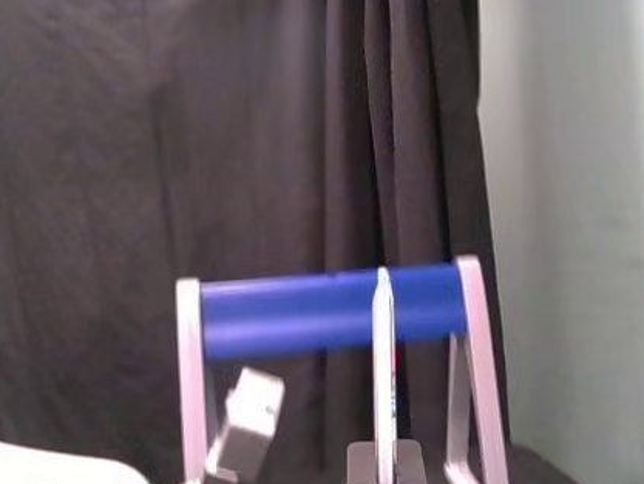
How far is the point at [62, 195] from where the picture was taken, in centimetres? About 130.8 cm
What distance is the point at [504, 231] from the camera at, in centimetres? About 136.9 cm
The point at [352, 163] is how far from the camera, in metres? About 1.112 m
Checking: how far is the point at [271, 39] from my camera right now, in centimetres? About 122.2 cm
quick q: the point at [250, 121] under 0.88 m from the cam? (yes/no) No
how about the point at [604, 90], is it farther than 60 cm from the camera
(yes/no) Yes
